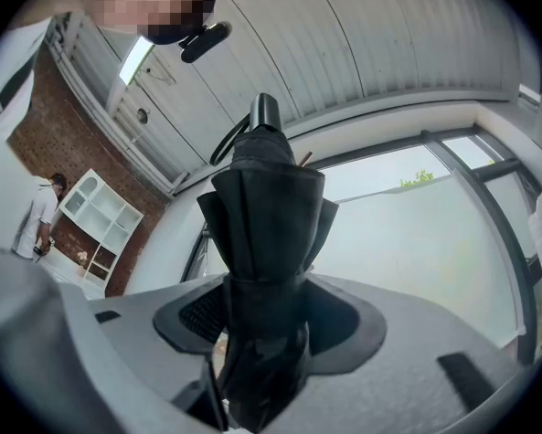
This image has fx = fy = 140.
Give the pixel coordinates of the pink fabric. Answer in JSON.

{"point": null}

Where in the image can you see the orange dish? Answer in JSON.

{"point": null}

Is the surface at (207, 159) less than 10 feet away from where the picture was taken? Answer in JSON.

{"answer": true}

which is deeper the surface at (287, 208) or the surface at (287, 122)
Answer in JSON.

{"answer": "surface at (287, 122)"}

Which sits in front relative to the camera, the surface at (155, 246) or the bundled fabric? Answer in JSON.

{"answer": "bundled fabric"}

